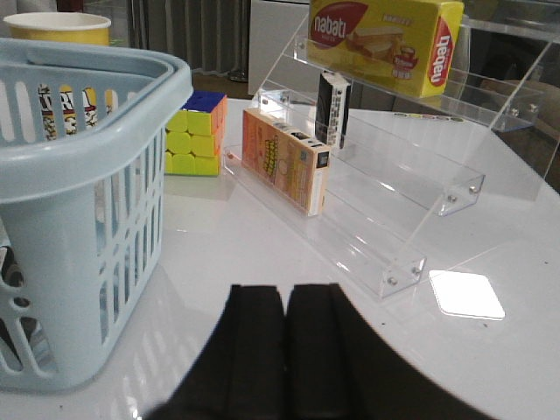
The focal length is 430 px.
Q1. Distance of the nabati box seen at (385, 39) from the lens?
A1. 45.3 centimetres

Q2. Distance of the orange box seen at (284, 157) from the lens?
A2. 49.6 centimetres

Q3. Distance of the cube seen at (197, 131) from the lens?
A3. 53.6 centimetres

